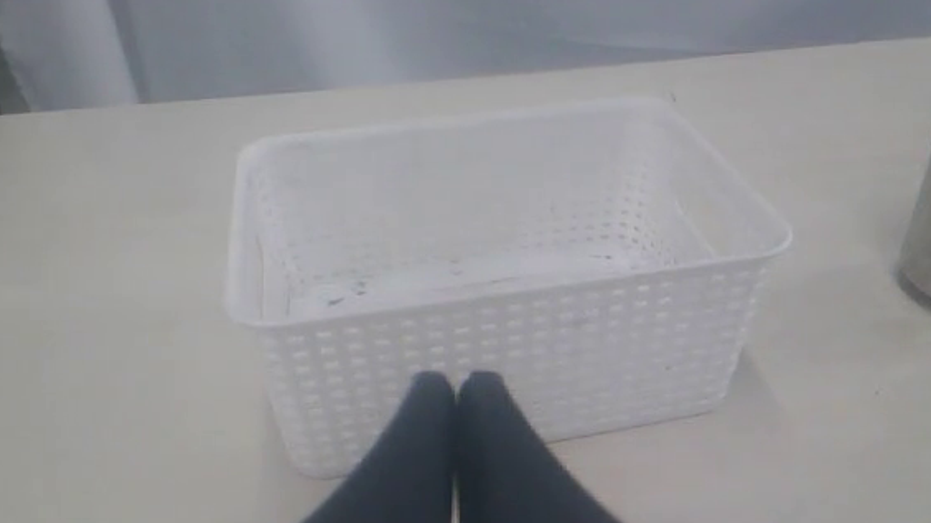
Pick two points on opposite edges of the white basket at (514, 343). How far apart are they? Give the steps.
Real size ≈ 20.0 cm
Edges: (229, 315), (779, 255)
Apparent size = √((779 - 229)² + (315 - 255)²) = 553 px
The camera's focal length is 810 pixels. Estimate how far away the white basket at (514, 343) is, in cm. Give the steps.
Depth = focal length · real size / apparent size = 810 · 20.0 / 553 = 29.3 cm
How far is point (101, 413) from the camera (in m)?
0.38
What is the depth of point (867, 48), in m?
0.70
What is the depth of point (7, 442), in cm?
36.9
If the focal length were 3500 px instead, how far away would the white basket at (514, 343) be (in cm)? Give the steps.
Depth = focal length · real size / apparent size = 3500 · 20.0 / 553 = 126.6 cm
